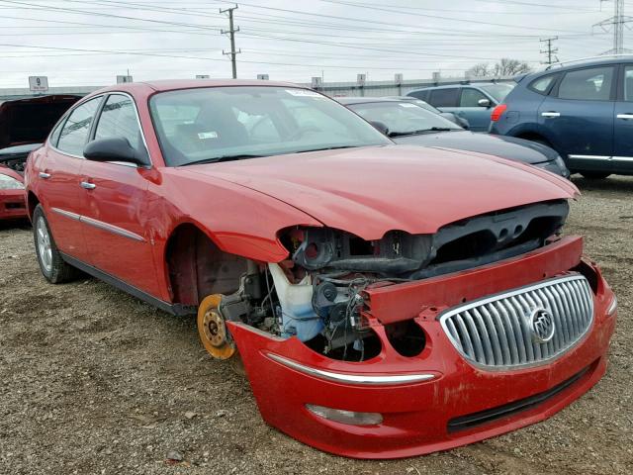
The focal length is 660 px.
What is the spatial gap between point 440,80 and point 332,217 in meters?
35.6

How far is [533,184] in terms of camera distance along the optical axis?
2.98 metres

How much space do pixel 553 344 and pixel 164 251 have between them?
6.06 ft

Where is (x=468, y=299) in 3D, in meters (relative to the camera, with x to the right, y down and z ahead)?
(0.58, 0.24, 2.55)

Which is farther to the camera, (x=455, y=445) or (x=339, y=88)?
(x=339, y=88)

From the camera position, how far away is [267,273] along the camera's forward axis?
286 cm

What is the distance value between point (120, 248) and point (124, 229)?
0.20m

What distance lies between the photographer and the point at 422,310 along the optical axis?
8.07 ft

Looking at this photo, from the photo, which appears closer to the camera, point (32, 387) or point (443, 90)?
point (32, 387)

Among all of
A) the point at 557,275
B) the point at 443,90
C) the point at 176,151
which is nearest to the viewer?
the point at 557,275

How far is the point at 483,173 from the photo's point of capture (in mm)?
3006

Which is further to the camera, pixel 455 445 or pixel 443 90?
pixel 443 90

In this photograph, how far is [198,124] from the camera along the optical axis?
3666mm

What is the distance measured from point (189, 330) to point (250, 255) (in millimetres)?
1593

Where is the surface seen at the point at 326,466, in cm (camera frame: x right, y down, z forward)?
(4, 85, 246)

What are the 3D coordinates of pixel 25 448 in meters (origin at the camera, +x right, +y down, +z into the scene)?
(-1.20, 0.87, 2.73)

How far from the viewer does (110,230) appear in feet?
12.7

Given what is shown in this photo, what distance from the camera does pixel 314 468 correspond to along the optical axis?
246 centimetres

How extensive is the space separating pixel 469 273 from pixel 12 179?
7.21 meters

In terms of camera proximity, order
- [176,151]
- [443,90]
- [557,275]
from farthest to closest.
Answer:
[443,90] > [176,151] > [557,275]

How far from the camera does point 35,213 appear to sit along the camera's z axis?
5.47 m

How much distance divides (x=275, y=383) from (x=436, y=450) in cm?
65

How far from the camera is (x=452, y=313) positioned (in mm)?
2453
